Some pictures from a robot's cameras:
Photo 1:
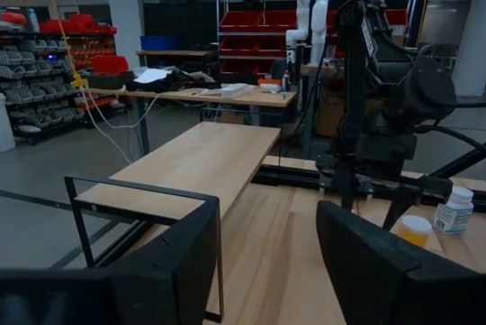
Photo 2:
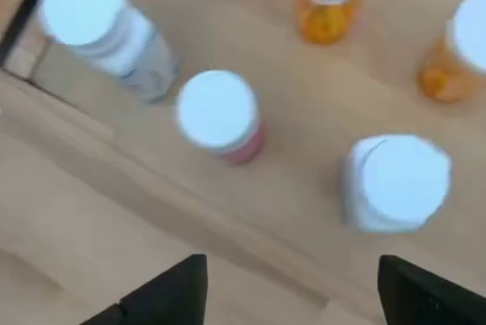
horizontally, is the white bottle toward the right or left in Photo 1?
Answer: right
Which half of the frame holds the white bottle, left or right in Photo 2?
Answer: right
